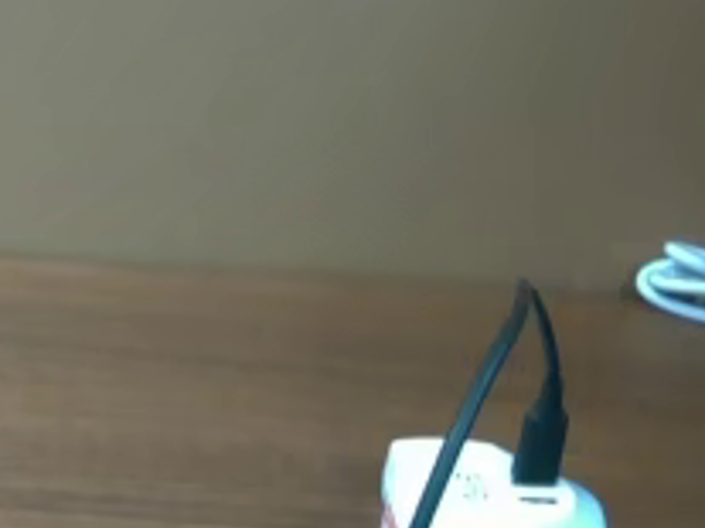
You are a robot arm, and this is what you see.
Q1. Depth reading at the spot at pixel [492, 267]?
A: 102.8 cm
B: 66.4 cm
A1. B: 66.4 cm

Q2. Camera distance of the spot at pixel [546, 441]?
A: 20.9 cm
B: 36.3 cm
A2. B: 36.3 cm

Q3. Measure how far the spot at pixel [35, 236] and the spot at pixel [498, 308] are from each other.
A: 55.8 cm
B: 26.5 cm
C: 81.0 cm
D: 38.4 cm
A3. B: 26.5 cm

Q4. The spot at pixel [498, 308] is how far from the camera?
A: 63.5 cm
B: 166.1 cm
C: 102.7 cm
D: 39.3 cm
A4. A: 63.5 cm

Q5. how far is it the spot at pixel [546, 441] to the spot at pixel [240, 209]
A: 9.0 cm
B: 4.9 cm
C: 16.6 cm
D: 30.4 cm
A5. D: 30.4 cm

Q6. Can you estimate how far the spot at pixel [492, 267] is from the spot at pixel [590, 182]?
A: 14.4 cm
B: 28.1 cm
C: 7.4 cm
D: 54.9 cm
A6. C: 7.4 cm

